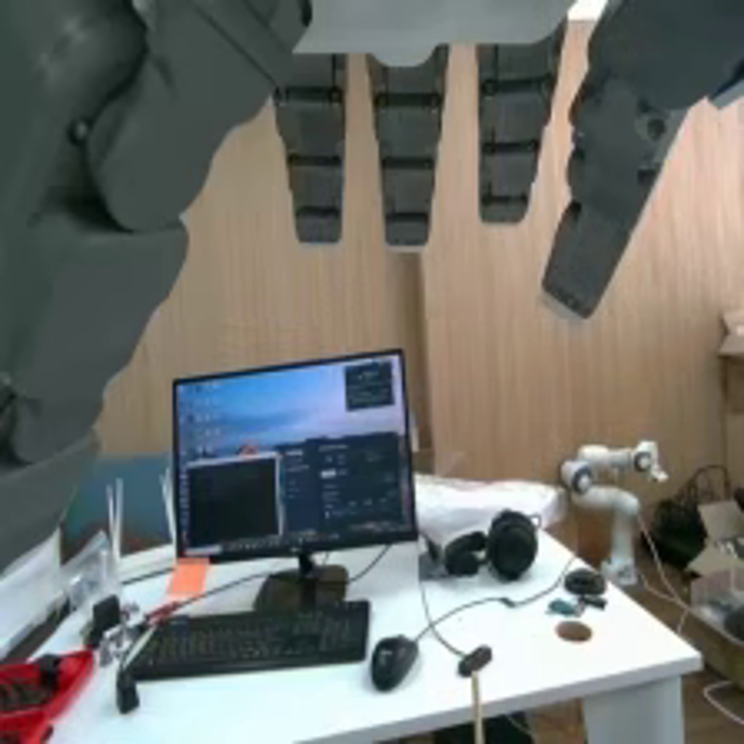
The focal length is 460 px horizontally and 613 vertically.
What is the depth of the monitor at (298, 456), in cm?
104.5
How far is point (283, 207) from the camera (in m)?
2.718
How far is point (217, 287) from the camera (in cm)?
269.9
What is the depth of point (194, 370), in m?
2.693
